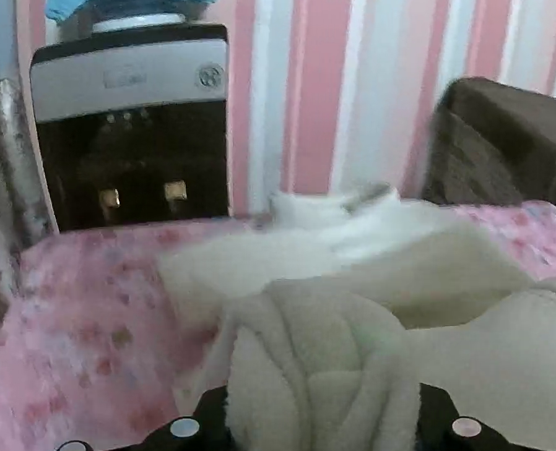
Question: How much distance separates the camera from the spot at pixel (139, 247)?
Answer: ~54.2 cm

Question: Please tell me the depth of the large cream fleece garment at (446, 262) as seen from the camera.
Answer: ~43.3 cm

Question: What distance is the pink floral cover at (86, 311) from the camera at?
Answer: ~42.8 cm

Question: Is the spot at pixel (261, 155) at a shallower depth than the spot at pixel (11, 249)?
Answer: nope

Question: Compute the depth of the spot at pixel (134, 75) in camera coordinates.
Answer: ~56.8 cm

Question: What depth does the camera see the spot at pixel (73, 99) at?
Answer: ~55.9 cm

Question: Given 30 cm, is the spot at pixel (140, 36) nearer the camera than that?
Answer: nope

